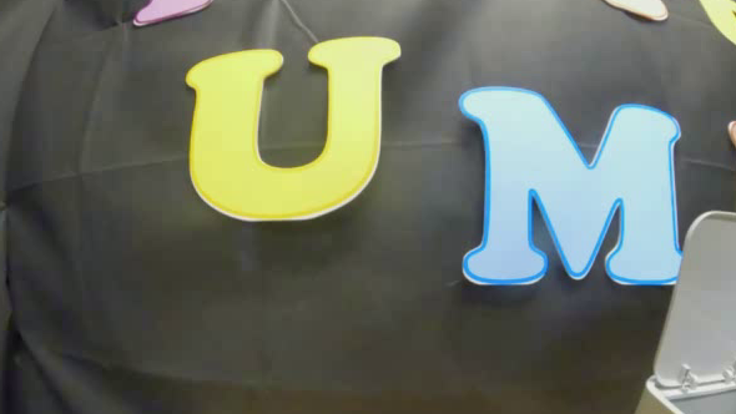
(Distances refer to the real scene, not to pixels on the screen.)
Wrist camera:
the spot at pixel (308, 358) to the spot at pixel (155, 96) dist = 570 mm
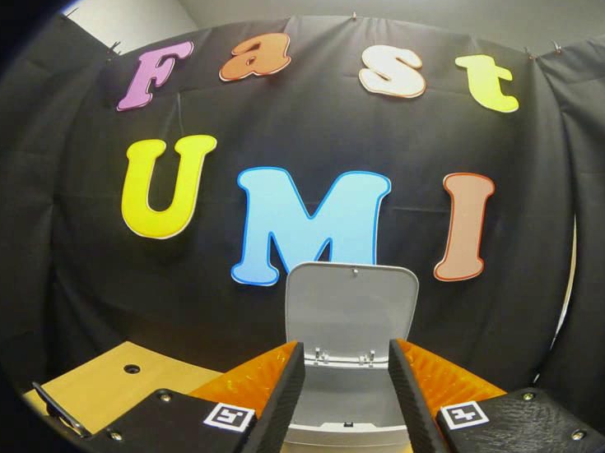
the spot at pixel (204, 244) to the spot at pixel (253, 72) dist = 533 mm
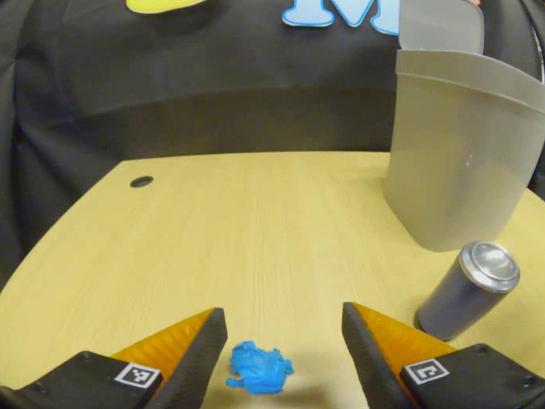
the spot at pixel (305, 139) to the spot at pixel (472, 308) dist = 581 mm
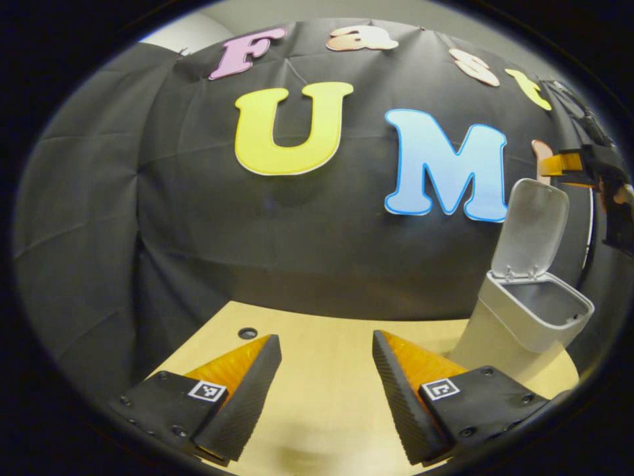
the spot at pixel (473, 264) to the spot at pixel (326, 238) dist = 421 mm
